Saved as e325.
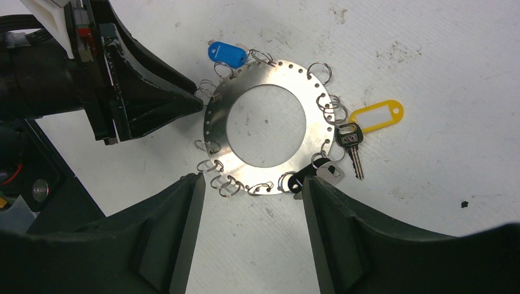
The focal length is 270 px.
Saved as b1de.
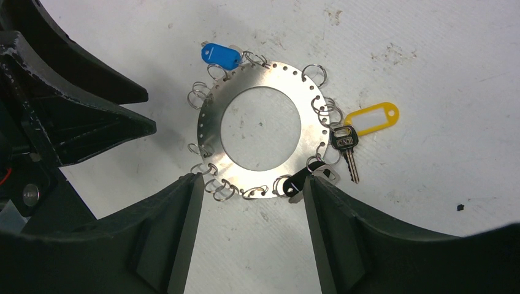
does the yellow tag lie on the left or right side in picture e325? right
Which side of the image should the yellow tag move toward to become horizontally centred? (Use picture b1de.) left
